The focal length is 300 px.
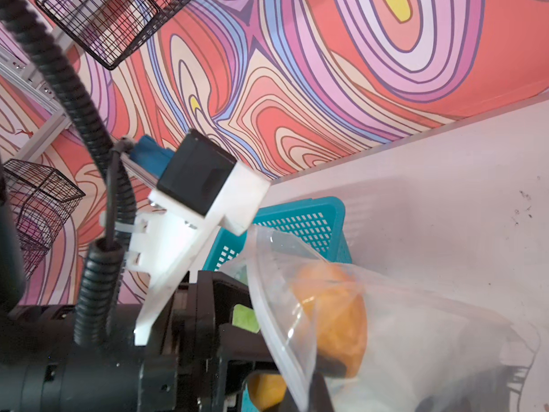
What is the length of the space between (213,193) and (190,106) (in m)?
0.62

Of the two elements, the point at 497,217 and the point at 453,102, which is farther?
the point at 453,102

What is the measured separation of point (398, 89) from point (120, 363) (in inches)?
21.09

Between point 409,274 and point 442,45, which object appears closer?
point 409,274

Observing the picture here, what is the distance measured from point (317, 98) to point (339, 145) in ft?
0.37

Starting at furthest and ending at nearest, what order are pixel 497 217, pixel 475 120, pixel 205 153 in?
1. pixel 475 120
2. pixel 497 217
3. pixel 205 153

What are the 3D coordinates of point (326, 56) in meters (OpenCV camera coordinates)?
(0.090, -0.239, 0.516)

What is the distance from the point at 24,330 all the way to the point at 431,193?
473 millimetres

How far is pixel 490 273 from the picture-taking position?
0.33 m

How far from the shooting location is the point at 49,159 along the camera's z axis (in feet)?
2.49

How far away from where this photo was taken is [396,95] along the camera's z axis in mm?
522

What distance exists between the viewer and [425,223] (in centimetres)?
42.4

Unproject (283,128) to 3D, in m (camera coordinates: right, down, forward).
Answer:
(0.022, -0.157, 0.660)

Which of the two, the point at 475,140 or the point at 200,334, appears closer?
the point at 200,334

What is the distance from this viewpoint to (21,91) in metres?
0.75

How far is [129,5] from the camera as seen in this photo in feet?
1.78

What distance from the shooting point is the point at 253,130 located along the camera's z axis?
0.69 meters

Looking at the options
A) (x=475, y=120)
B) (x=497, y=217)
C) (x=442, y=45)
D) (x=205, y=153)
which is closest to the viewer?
(x=205, y=153)

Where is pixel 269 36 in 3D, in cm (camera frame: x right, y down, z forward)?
(-0.6, -27.0, 52.7)

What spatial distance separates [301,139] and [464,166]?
335 mm

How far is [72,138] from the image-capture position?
0.80 metres

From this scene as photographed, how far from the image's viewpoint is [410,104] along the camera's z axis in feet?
1.72

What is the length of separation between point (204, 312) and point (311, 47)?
1.576ft
